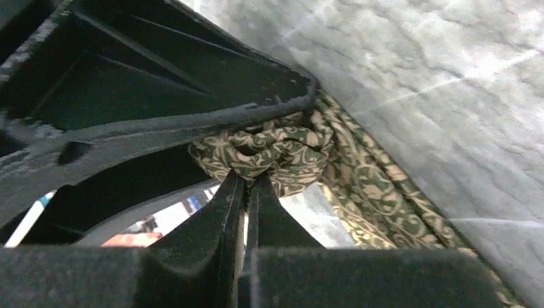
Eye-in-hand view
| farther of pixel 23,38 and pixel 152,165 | pixel 152,165 |
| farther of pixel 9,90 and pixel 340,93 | pixel 340,93 |
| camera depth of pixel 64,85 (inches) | 4.7 |
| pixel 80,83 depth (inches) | 4.7 |
